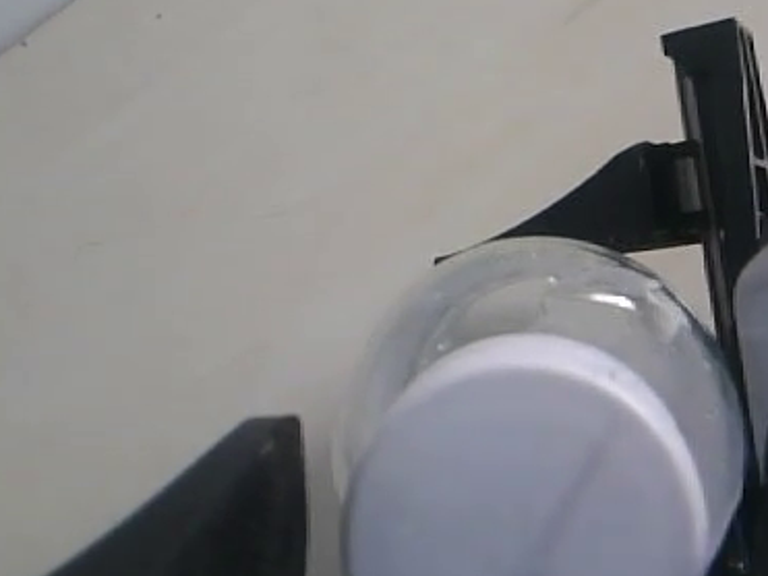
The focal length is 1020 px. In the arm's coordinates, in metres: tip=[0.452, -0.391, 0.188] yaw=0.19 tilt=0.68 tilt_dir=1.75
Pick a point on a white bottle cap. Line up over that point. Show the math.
White bottle cap: at (530, 533)
Going straight down, the gripper lands at: (546, 497)
Offset right in the picture: about -0.002 m
Offset up in the picture: about -0.005 m
Picture right, in the arm's axes = (cos(yaw), sin(yaw)) = (cos(0.19), sin(0.19)) = (0.982, 0.189)
Picture up, in the arm's axes = (-sin(yaw), cos(yaw)) = (-0.189, 0.982)
Move = offset right * picture right + offset up * picture up = -0.002 * (0.982, 0.189) + (-0.005) * (-0.189, 0.982) = (-0.001, -0.005) m
Target = tip + move = (0.452, -0.391) + (-0.001, -0.005) = (0.451, -0.396) m
Length of the move = sqrt((-0.001)^2 + (-0.005)^2) = 0.005 m
Lined up to begin with (within 0.02 m)? 0.005 < 0.02, so yes
